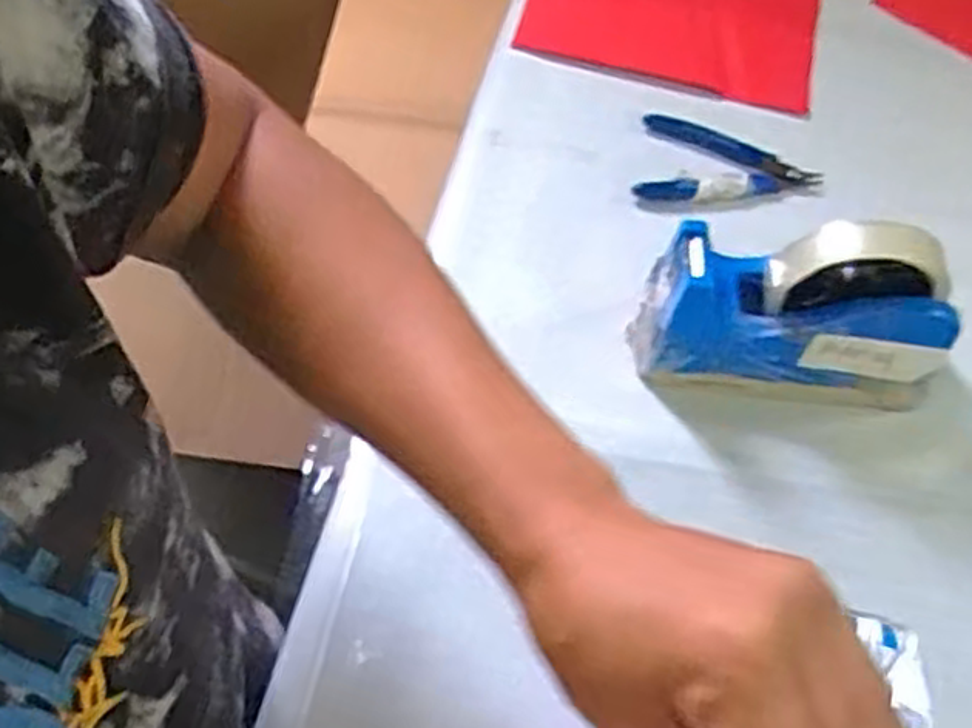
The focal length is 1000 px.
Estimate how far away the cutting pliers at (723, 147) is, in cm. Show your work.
Opposite edges: (642, 119), (821, 183)
Physical size parallel to the image plane ≈ 12.4 cm
Size in the image = √((821 - 642)² + (183 - 119)²) = 190 px
Depth = focal length · physical size / size in the image = 1000 · 12.4 / 190 = 65.3 cm
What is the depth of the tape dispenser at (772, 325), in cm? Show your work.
Opposite edges: (643, 291), (960, 325)
Physical size parallel to the image plane ≈ 17.1 cm
Size in the image = √((960 - 643)² + (325 - 291)²) = 319 px
Depth = focal length · physical size / size in the image = 1000 · 17.1 / 319 = 53.6 cm
